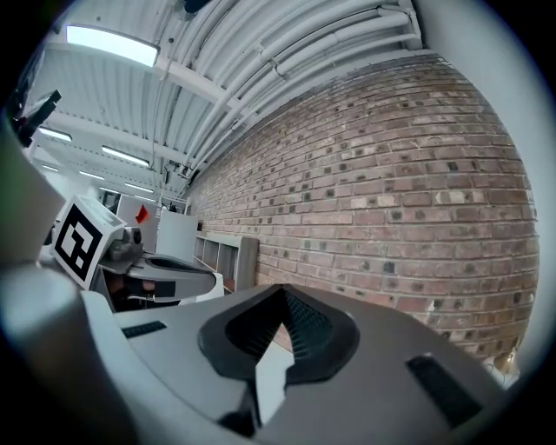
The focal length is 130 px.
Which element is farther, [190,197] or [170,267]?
[190,197]

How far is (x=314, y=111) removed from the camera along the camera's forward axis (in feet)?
2.332

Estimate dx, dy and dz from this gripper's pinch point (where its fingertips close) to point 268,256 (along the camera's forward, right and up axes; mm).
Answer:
(624, -70, -142)

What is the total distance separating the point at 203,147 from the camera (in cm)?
156.9

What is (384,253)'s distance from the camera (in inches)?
15.05

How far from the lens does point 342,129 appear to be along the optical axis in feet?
1.851

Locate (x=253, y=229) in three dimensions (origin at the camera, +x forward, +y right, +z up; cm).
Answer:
(86.8, -19.5, -5.0)

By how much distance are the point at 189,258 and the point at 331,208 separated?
5.853 feet

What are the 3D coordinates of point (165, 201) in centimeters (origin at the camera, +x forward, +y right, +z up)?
(204.2, -226.4, 41.3)

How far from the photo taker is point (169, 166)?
2.468 meters

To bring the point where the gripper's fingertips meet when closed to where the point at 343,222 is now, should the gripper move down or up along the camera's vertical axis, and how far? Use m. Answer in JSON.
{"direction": "up", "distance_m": 0.055}

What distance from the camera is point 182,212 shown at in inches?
95.39

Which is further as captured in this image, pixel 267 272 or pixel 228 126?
pixel 228 126

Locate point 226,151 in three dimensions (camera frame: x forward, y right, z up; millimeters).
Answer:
(1652, -795, 1004)

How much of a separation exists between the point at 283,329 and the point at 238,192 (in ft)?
3.465

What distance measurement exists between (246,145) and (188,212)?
2.101 metres

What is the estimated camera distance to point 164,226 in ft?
4.113

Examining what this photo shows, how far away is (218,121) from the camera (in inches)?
56.18

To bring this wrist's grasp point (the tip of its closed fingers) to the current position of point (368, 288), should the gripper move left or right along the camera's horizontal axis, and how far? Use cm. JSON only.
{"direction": "right", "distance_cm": 31.3}

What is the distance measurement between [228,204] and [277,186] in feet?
2.065

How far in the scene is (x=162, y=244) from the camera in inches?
48.48

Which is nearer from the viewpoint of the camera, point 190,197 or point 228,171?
point 228,171

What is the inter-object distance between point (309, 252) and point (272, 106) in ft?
4.758

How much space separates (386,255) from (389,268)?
1.72 inches

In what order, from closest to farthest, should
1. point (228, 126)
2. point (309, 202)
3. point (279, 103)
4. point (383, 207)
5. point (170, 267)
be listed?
point (170, 267) → point (383, 207) → point (309, 202) → point (279, 103) → point (228, 126)

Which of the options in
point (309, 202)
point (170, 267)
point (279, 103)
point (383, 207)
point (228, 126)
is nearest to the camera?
point (170, 267)

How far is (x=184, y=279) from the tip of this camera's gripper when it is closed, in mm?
99
